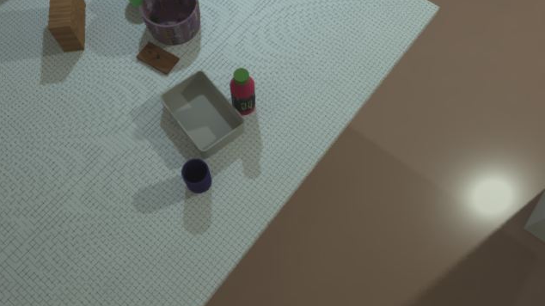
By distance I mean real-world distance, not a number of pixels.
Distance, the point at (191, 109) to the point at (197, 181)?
16.1 cm
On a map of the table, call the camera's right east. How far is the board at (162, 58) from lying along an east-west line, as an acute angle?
31°
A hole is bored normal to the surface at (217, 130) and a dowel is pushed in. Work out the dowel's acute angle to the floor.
90°
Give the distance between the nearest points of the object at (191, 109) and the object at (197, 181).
2.3 cm
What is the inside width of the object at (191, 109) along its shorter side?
10.4 cm
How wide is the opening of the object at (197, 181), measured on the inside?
4.6 cm
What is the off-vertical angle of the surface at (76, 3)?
0°
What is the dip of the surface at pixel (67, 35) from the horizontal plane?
90°
